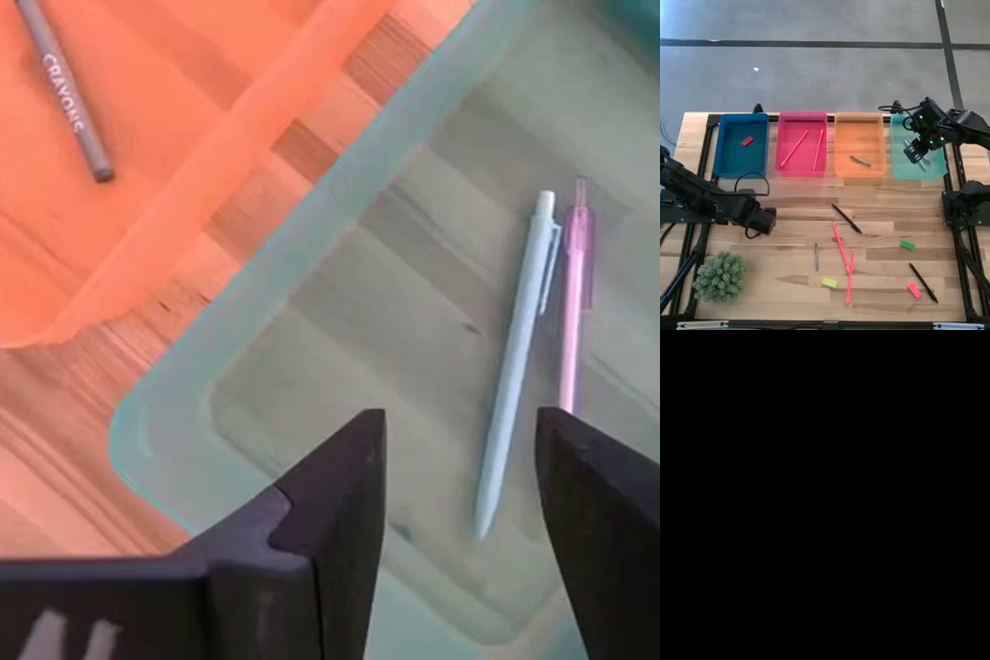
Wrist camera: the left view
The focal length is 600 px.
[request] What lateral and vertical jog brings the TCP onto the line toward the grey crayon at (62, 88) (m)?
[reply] left by 0.149 m, up by 0.064 m
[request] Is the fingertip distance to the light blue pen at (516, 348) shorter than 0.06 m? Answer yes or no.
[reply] no
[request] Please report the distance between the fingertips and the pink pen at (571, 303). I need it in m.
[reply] 0.156 m
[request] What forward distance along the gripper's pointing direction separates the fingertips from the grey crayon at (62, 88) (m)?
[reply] 0.154 m
